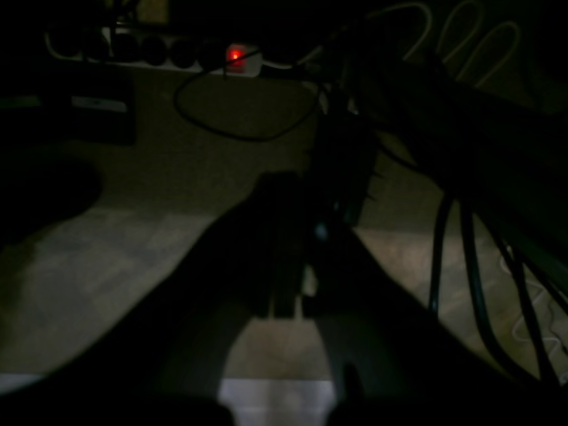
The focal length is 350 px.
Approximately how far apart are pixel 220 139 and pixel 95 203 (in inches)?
12.50

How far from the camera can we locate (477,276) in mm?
222

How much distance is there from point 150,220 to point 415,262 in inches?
26.45

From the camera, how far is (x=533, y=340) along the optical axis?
7.59 inches

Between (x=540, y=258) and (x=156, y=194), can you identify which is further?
(x=156, y=194)

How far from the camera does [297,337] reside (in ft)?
3.32

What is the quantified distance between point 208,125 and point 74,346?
0.77 meters

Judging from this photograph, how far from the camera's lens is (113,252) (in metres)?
0.81

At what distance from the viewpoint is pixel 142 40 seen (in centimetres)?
47.4

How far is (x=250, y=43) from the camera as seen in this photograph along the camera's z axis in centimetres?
51.2

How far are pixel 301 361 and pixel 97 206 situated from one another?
0.73m

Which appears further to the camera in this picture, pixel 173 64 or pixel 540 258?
pixel 173 64

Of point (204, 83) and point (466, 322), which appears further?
point (466, 322)

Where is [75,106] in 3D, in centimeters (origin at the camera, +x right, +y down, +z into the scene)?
(-36.6, -18.6, 59.9)

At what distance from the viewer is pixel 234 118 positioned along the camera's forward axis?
66.8cm

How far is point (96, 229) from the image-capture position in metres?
0.78

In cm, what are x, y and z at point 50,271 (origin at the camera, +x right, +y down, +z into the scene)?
(-57.4, 14.4, 83.3)
